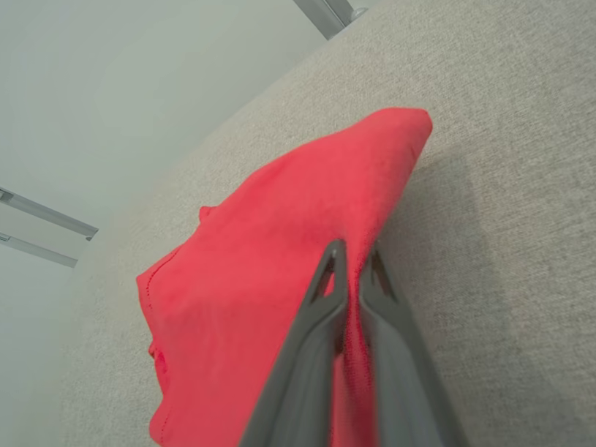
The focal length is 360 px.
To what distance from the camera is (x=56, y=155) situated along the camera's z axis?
100.3cm

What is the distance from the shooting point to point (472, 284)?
0.454 ft

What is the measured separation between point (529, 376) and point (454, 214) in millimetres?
71

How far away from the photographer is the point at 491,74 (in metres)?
0.177

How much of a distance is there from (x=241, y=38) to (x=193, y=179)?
0.409 metres

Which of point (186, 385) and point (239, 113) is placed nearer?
point (186, 385)

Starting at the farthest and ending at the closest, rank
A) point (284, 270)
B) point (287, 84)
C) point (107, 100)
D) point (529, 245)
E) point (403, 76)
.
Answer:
point (107, 100) → point (287, 84) → point (403, 76) → point (284, 270) → point (529, 245)

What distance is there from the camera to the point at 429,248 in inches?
6.24

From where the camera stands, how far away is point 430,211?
16.6 centimetres

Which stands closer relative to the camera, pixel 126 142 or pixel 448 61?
pixel 448 61

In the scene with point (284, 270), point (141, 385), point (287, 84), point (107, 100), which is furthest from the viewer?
point (107, 100)

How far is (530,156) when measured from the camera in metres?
0.142

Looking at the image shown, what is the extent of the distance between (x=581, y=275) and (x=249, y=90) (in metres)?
0.762

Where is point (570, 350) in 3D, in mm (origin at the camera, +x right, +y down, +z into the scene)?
(89, 42, 108)

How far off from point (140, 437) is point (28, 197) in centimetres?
116.2

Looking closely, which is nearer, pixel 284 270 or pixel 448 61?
pixel 284 270

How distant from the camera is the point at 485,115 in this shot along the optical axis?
16.8 centimetres

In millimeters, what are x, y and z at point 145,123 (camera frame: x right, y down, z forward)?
(-359, -237, 886)

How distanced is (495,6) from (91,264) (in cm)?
57.3

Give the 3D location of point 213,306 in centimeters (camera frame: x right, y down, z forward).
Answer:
(-4.2, 4.2, 18.6)

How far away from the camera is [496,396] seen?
0.118 metres

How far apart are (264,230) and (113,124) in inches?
33.97

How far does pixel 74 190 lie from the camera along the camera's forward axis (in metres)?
1.120
